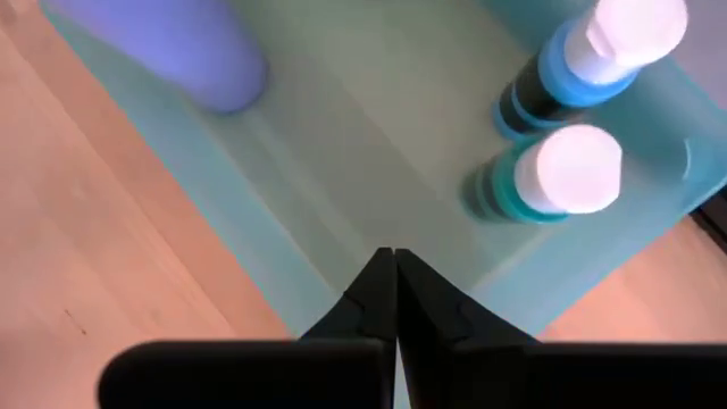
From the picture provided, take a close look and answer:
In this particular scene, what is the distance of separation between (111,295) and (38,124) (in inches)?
4.73

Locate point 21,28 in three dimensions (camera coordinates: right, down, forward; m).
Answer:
(-0.221, -0.112, 0.238)

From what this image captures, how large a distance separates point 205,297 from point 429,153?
6.21 inches

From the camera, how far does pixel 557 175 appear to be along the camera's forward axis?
0.112 m

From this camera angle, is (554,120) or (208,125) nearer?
(554,120)

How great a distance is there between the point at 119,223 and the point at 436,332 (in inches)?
8.98

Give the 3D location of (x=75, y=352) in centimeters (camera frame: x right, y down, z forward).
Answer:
(-17.4, 9.2, 22.2)

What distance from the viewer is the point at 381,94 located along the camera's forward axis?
219 millimetres

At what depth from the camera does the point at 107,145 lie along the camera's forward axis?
229 mm

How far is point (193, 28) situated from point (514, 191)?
0.450ft

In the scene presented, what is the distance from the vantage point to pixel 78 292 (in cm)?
22.4

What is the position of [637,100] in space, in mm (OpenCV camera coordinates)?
(132, -48, 174)

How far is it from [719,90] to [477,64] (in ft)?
0.443

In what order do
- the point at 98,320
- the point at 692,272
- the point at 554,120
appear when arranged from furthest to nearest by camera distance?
the point at 98,320
the point at 692,272
the point at 554,120

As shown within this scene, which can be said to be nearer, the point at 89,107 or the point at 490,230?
the point at 490,230

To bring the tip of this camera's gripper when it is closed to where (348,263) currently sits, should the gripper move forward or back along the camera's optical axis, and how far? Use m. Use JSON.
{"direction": "forward", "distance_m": 0.106}

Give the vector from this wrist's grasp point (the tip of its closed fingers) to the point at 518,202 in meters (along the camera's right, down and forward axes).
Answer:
(0.047, -0.018, 0.027)

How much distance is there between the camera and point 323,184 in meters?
0.219

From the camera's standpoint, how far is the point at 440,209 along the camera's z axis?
0.213m

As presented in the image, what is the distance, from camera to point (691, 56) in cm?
20.8

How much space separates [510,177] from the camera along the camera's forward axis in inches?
5.34

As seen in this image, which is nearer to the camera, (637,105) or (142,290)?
(637,105)

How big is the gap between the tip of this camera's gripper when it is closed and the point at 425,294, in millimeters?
34

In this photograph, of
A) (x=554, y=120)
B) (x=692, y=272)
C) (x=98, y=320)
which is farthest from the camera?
(x=98, y=320)

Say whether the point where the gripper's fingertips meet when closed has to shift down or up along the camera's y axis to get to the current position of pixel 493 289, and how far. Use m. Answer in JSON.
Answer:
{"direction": "down", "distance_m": 0.031}

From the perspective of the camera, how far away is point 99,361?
22.0cm

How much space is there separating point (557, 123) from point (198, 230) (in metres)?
0.202
